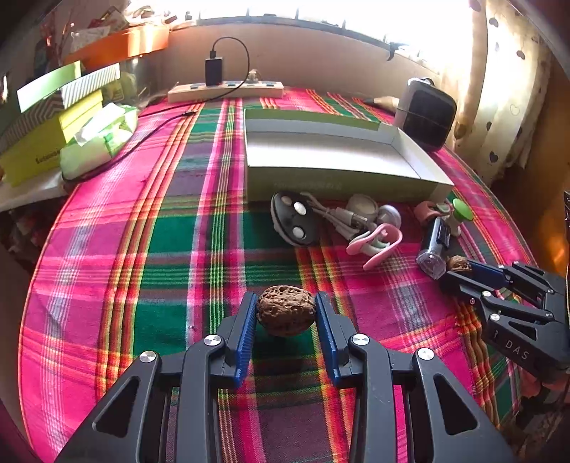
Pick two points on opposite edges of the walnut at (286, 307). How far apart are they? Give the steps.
Actual size ≈ 2.7 cm
Edge pixels: (285, 337), (287, 285)
Size in the image = √((287 - 285)² + (337 - 285)²) = 52 px
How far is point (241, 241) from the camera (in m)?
0.159
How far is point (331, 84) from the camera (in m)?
0.535
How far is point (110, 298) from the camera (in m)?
0.115
